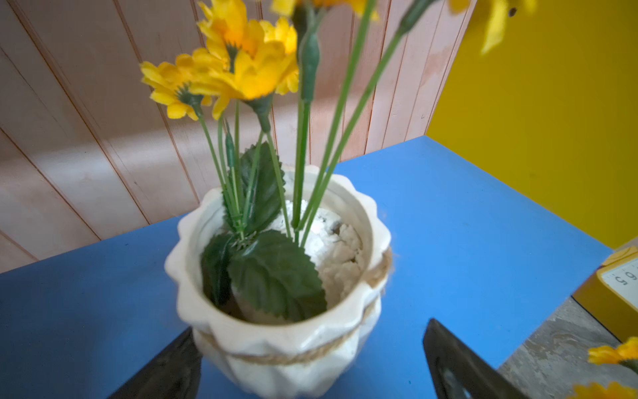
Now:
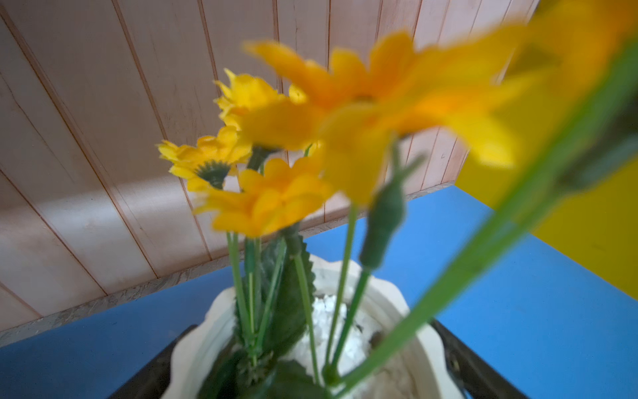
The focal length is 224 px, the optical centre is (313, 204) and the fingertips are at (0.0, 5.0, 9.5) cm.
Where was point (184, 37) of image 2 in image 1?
out of view
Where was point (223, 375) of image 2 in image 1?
[219, 250]
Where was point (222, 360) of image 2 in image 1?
[217, 240]
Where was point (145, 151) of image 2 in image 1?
[134, 106]
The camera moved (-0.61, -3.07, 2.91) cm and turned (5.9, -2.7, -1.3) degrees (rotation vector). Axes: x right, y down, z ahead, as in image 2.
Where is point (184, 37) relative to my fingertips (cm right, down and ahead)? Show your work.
Match in image 1: out of view, so can't triangulate
Depth by eye ≈ 21.6 cm
Right of the camera ≈ -12.5 cm
Down from the camera ≈ -15.1 cm
From the fingertips = (right, down, depth) - fingertips = (-12.5, -15.1, 21.6) - (0.0, 5.0, 9.5) = (-12.5, -20.1, 12.1) cm
Between the fingers? no
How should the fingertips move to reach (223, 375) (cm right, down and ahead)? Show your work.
Match in image 1: (219, 250)
Lens distortion: small
Corrected for the turn = (219, 250) rotated by (-5.9, 2.7, 1.3) degrees = (228, 271)
Disparity in y = 271 - 375 = -104 px
Pixels from centre = 271 - 204 = 67 px
Depth = (focal length · move down - pixels from centre · move ahead) / disparity = (224 · (-3.07) - 67 · 2.91) / (-104) = (-687.68 - 194.97) / (-104) = -882.65 / (-104) = 8.5 cm
Right of the camera ≈ -3.4 cm
Down from the camera ≈ 6.1 cm
From the fingertips = (right, down, depth) - fingertips = (-3.4, 6.1, 8.5) - (0.0, 5.0, 9.5) = (-3.4, 1.1, -1.0) cm
Between the fingers? maybe
